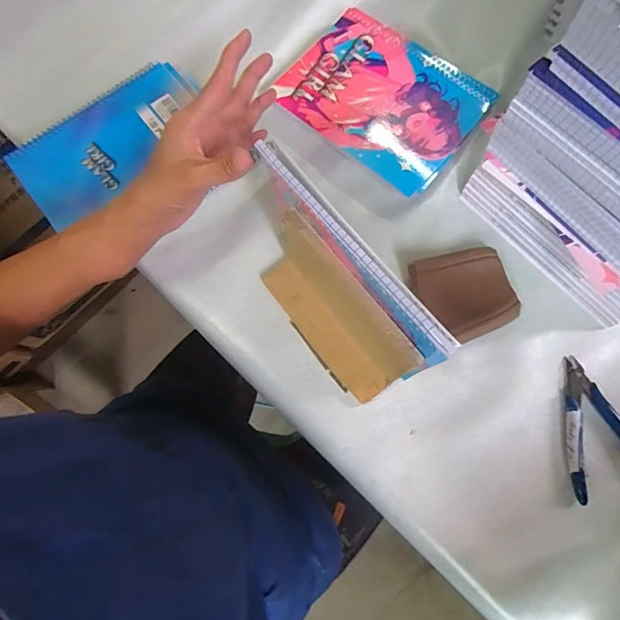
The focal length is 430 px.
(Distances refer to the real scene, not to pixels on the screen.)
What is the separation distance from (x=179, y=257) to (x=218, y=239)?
0.148ft

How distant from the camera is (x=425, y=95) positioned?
0.457 m

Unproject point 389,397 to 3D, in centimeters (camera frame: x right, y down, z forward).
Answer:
(7.5, 8.3, 40.7)

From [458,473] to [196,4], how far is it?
2.004 feet

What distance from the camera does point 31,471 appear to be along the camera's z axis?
242 mm

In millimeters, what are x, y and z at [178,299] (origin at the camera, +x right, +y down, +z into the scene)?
(-136, -11, 441)

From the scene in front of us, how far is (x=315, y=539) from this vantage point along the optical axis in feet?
1.629

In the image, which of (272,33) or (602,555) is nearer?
(602,555)

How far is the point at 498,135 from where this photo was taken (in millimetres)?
374

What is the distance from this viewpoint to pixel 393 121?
1.483 ft

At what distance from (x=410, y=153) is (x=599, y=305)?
238 mm

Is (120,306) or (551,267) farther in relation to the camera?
(120,306)

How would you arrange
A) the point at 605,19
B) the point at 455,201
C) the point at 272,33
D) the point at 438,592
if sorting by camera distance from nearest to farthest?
the point at 605,19, the point at 455,201, the point at 272,33, the point at 438,592

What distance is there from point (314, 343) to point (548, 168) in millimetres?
254

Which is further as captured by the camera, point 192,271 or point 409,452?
point 192,271

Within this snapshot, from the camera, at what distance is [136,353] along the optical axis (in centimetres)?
131.5

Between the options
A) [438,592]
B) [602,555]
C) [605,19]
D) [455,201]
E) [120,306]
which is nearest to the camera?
[605,19]

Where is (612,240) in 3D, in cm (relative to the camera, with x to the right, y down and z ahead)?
(24.9, -5.7, 35.1)

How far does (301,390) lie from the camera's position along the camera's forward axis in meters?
0.412

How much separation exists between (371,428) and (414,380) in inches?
2.44

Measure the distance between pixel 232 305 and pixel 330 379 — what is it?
122 mm

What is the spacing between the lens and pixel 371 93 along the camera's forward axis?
46.2cm

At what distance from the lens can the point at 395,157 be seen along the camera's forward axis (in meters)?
0.440
